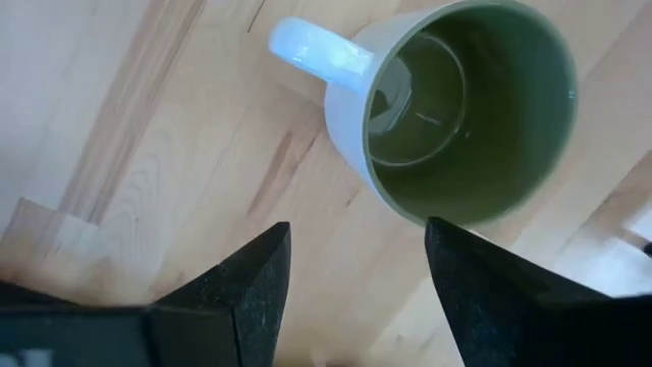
Please tell me the depth of the handle as seen from the camera. [inches] Round it. Digits only. -> 5
What's the camera depth reading for the mug? [inches] Round it. Digits only. -> 8
